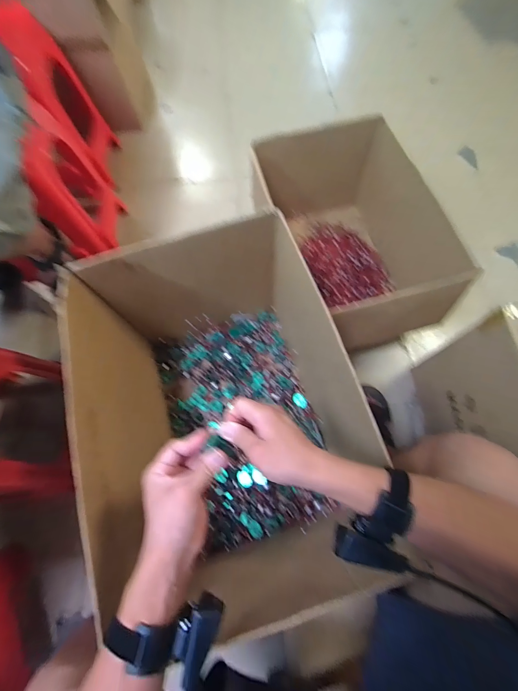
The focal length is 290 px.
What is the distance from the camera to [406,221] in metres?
0.885

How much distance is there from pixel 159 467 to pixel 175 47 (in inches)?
99.11

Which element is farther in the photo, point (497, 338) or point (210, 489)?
point (210, 489)

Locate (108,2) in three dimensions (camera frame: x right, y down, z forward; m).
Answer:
(-0.567, -1.294, 1.098)

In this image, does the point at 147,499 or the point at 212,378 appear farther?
the point at 212,378

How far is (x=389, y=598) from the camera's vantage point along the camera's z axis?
426 mm

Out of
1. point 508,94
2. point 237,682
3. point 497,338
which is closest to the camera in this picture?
point 237,682

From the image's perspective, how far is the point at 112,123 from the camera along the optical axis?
1350mm

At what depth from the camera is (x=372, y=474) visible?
0.308 m

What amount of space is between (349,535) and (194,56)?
2.494m

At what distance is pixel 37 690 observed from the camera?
32.1 centimetres

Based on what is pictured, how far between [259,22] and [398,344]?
2.171m

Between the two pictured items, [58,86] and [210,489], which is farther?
[58,86]

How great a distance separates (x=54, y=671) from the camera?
33.7 cm

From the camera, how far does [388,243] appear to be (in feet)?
3.166

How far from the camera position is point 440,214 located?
76.1 centimetres

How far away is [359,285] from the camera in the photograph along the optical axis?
3.197 ft

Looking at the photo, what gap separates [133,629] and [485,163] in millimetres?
1889

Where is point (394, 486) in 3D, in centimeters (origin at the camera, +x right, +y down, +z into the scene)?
(14.0, 14.5, 29.9)

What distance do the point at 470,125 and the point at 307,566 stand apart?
190.9cm

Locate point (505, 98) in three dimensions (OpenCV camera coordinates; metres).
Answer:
(1.144, -1.150, 1.354)

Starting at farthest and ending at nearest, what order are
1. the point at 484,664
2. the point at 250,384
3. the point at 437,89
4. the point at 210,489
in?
the point at 437,89, the point at 250,384, the point at 210,489, the point at 484,664

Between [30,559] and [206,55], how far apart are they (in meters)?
2.562
